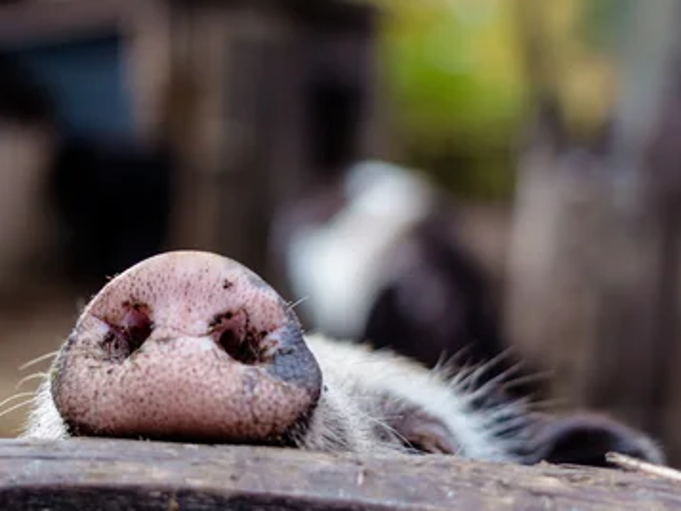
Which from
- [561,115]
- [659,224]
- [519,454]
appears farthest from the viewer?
[561,115]

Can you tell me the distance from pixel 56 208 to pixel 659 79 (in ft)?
26.7

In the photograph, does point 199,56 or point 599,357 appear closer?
point 599,357

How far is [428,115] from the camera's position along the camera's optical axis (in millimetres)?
22310

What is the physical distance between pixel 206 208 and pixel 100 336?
9773mm

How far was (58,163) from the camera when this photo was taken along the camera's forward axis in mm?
11501

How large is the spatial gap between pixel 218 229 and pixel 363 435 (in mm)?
9503

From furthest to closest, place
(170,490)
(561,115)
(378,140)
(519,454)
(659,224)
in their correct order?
(378,140), (561,115), (659,224), (519,454), (170,490)

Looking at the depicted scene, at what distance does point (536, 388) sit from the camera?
4.89 m

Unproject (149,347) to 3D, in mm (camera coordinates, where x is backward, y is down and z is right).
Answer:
(-1122, 77, -159)

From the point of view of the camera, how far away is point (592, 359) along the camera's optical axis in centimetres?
449

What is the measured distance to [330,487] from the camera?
927 mm

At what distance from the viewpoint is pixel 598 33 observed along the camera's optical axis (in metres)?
20.5

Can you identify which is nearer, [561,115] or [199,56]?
[561,115]

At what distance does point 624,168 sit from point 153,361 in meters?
3.47

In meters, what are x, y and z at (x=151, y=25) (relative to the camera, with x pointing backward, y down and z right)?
(-10.50, -1.79, -1.47)

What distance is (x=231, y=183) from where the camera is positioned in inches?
432

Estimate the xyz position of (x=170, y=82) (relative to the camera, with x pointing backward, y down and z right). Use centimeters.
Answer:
(-1063, -136, -134)

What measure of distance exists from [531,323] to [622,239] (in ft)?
2.05

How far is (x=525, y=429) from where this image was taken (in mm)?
2353

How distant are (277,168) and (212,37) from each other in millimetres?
1321

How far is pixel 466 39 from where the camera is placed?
78.4 feet
